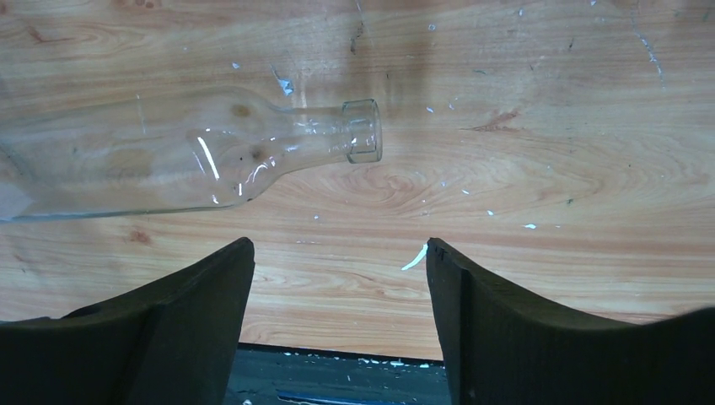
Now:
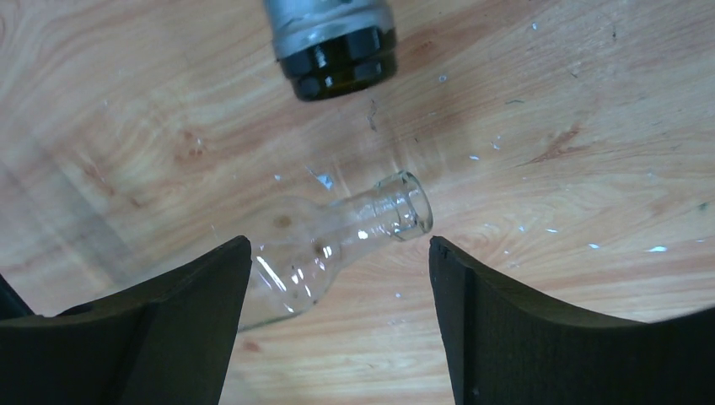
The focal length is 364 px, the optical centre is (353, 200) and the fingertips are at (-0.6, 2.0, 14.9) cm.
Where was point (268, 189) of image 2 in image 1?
[221, 75]
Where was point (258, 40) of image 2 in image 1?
out of view
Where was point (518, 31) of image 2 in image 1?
[508, 11]
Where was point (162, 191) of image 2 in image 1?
[82, 34]
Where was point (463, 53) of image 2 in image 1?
[457, 11]
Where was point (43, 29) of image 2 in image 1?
out of view
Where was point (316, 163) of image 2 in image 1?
[283, 65]
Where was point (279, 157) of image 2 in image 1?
[245, 45]
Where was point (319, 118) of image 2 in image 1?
[302, 19]
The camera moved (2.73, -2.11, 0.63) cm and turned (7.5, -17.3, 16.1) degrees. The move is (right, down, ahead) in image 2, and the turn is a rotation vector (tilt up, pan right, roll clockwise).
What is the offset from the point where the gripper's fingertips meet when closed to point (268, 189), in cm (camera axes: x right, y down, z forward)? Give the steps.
Match in image 1: (221, 75)
Lens distortion: small
Without the rotation = (221, 75) rotated by (-7.5, 17.3, -16.1) degrees = (317, 155)
Shift in x = 317 - 268 = 49 px
Pixels from centre = 317 - 353 = -36 px
Depth = (focal length × move right - pixels from centre × move ahead) / shift = (364 × 2.73 - (-36) × 0.63) / 49 = (993.72 - (-22.68)) / 49 = 1016.4 / 49 = 20.7 cm
Right of the camera = (x - centre x) × depth / focal length = (268 - 353) × 20.7 / 364 = -4.8 cm
Down from the camera = (y - centre y) × depth / focal length = (189 - 200) × 20.7 / 364 = -0.6 cm
From the fingertips = (right, down, depth) - fingertips = (-4.8, -0.6, 20.7) - (-0.6, 2.0, 14.9) = (-4.2, -2.6, 5.8) cm
Is that point where the fingertips would close? no
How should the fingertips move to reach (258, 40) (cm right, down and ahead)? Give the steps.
Match in image 1: out of view, so can't triangulate
Depth ≈ 17.4 cm
Right of the camera = (x - centre x) × depth / focal length = (258 - 353) × 17.4 / 364 = -4.5 cm
Down from the camera = (y - centre y) × depth / focal length = (40 - 200) × 17.4 / 364 = -7.6 cm
From the fingertips = (right, down, depth) - fingertips = (-4.5, -7.6, 17.4) - (-0.6, 2.0, 14.9) = (-3.9, -9.6, 2.5) cm
Is that point where the fingertips would close? no
